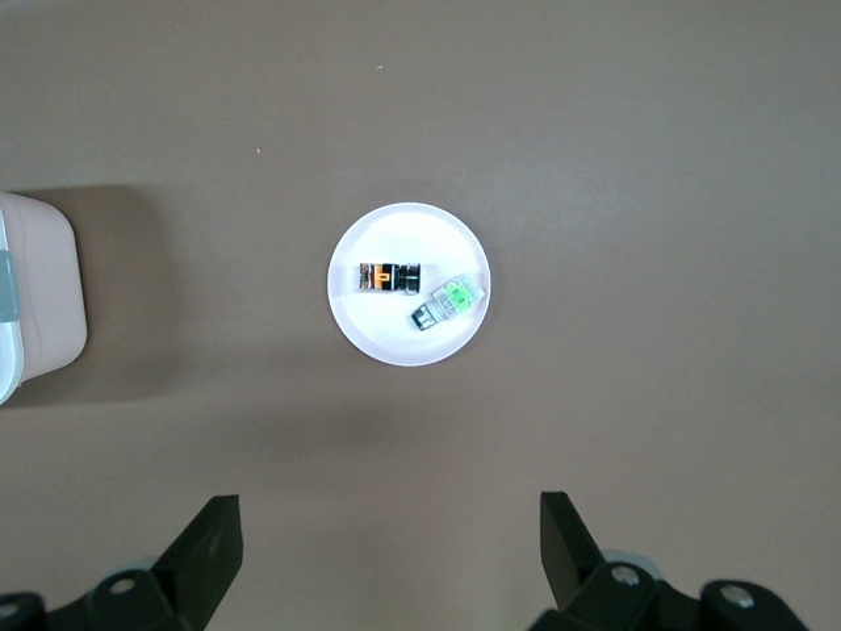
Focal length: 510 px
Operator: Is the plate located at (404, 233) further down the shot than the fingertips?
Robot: No.
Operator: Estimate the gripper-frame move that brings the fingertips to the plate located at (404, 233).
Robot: Left 0.7 cm, up 10.7 cm, forward 43.5 cm.
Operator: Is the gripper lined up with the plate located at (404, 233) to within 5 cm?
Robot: No.
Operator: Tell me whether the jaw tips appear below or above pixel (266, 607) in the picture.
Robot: Above.
